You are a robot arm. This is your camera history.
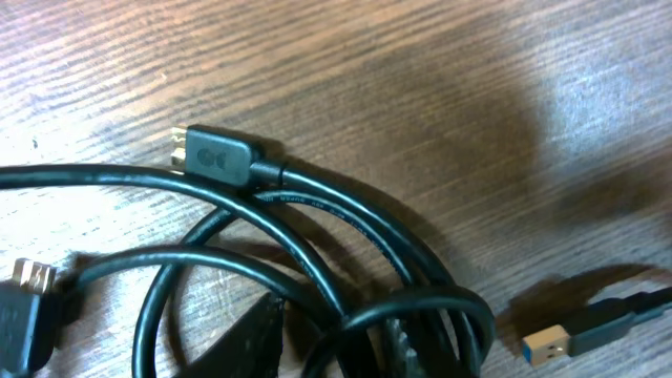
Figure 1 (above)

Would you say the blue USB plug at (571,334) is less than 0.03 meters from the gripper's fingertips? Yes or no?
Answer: No
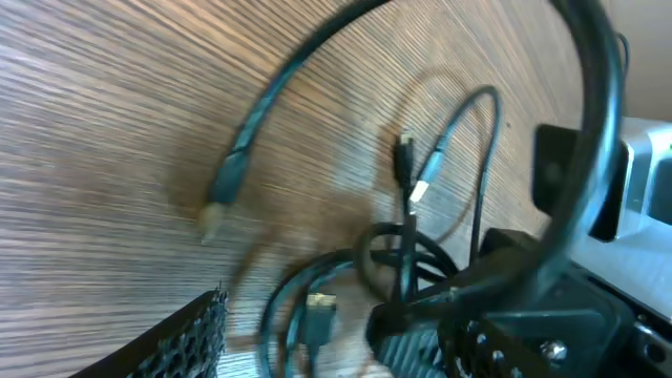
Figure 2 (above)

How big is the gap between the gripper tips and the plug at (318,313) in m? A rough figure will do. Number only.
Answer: 0.07
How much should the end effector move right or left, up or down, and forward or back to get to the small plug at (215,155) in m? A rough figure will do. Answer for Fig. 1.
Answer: 0.03 left, 0.04 up, 0.02 forward
